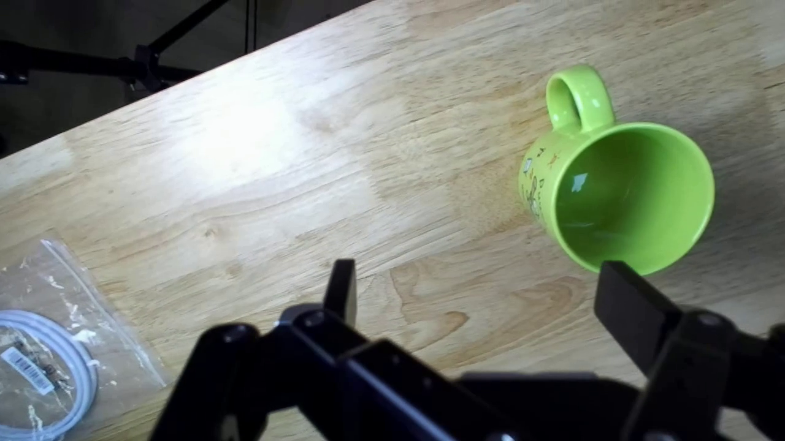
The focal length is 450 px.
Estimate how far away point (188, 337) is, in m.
0.391
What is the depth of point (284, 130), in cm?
34.0
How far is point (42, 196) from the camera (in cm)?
36.7
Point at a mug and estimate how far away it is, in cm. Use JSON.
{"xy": [625, 196], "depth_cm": 32.2}
